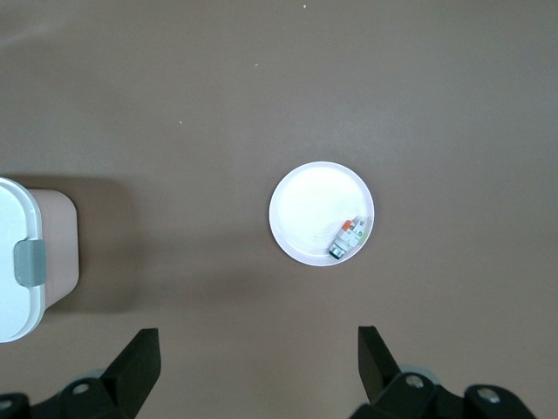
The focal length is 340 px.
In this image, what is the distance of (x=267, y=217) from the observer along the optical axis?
0.61 m

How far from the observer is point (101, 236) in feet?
2.02

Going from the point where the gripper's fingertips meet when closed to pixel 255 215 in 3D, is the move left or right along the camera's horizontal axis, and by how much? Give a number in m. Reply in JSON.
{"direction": "left", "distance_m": 0.036}

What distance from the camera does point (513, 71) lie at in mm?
586

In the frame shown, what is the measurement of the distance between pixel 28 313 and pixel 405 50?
2.375 ft

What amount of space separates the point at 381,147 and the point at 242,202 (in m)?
0.27

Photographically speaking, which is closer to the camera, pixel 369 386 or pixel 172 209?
pixel 369 386

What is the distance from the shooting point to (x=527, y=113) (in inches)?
23.27

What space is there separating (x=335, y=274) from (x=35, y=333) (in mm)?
575

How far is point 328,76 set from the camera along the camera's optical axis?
59.0cm

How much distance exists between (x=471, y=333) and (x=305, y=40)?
2.009 feet

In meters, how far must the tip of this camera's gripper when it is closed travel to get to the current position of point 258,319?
0.48

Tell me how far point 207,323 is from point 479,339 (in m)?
0.51

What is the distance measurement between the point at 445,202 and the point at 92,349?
710 mm

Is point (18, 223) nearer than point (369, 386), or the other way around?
point (369, 386)

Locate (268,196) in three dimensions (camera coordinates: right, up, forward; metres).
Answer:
(-0.022, 0.025, 0.609)

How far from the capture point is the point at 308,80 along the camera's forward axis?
0.59 metres

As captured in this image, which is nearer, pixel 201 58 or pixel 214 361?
pixel 201 58

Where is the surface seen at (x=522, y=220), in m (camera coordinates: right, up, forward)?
(0.439, -0.017, 0.607)

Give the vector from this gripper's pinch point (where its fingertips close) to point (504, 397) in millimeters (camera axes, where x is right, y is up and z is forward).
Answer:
(72, 8, -72)

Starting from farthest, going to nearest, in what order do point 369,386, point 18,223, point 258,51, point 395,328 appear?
point 395,328 > point 258,51 > point 18,223 > point 369,386

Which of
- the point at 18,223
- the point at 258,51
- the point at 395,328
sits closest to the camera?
the point at 18,223

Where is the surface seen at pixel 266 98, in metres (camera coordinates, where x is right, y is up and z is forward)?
(-0.026, 0.199, 0.594)

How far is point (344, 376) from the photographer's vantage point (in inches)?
24.97

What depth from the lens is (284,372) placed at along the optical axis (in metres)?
0.64

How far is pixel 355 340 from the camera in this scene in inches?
24.73

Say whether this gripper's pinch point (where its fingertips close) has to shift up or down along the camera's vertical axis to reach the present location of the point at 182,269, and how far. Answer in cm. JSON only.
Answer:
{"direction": "down", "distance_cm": 4.8}
